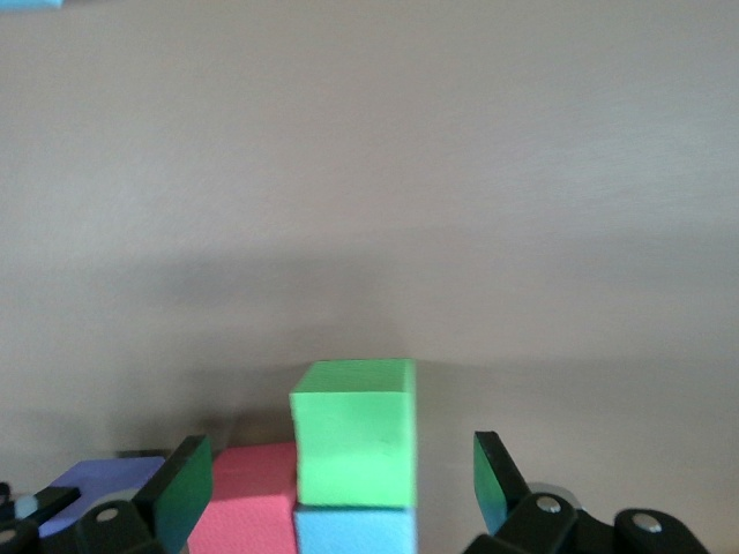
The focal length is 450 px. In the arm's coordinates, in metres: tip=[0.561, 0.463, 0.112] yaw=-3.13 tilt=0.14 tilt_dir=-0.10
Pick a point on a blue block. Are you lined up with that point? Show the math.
Blue block: at (352, 531)
Spot straight below the gripper: (366, 384)
Gap right in the image ~ -0.007 m
Gap up in the image ~ -0.075 m
Image right, in the arm's axes = (cos(yaw), sin(yaw)) = (cos(-3.13), sin(-3.13)) = (-1.000, -0.012)
Image up, in the arm's axes = (-sin(yaw), cos(yaw)) = (0.012, -1.000)
Move = gap right * image right + gap up * image up = -0.007 * (-1.000, -0.012) + (-0.075) * (0.012, -1.000) = (0.006, 0.075) m
Goal = tip + move = (0.561, 0.463) + (0.006, 0.075) = (0.567, 0.538) m
Distance to move = sqrt(0.006**2 + 0.075**2) = 0.075 m
Lined up (within 0.02 m)? 0.075 >= 0.02, so no
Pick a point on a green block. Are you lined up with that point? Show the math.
Green block: at (355, 429)
Spot straight below the gripper: (366, 384)
Gap right in the image ~ -0.005 m
Gap up in the image ~ -0.021 m
Image right, in the arm's axes = (cos(yaw), sin(yaw)) = (cos(-3.13), sin(-3.13)) = (-1.000, -0.012)
Image up, in the arm's axes = (-sin(yaw), cos(yaw)) = (0.012, -1.000)
Move = gap right * image right + gap up * image up = -0.005 * (-1.000, -0.012) + (-0.021) * (0.012, -1.000) = (0.005, 0.021) m
Goal = tip + move = (0.561, 0.463) + (0.005, 0.021) = (0.566, 0.484) m
Distance to move = sqrt(0.005**2 + 0.021**2) = 0.022 m
Lined up (within 0.02 m)? 0.022 >= 0.02, so no
